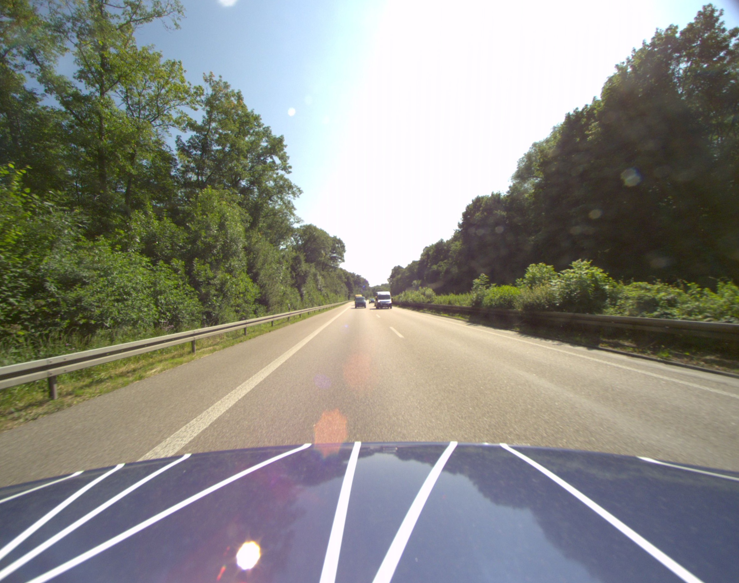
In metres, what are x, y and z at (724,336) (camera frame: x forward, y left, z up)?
(5.51, -6.56, -0.85)

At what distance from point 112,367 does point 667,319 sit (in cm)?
1226

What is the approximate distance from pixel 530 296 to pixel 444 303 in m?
13.4

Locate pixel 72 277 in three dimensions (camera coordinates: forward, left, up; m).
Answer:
(7.51, 8.21, 0.39)

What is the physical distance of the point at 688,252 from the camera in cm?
2156

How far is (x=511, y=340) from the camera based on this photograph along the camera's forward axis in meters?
10.2

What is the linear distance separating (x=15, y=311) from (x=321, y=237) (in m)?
74.7

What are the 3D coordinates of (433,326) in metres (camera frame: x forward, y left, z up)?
(15.62, -3.45, -1.91)

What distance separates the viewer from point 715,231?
20.9 meters

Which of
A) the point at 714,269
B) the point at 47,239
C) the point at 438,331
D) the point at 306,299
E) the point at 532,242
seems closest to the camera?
the point at 47,239

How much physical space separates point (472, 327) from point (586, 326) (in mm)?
5709

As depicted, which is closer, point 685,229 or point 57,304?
point 57,304

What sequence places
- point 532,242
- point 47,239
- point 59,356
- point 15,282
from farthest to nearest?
point 532,242, point 47,239, point 15,282, point 59,356

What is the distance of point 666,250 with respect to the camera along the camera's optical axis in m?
24.1

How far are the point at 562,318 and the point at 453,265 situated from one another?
62831mm

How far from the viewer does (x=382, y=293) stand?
43.1m

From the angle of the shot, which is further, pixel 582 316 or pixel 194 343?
pixel 582 316

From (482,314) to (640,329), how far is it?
8987 millimetres

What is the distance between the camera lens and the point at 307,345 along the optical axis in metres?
10.3

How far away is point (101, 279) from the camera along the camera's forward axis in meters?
8.22

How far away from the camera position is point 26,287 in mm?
6578

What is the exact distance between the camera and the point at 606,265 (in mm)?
26720
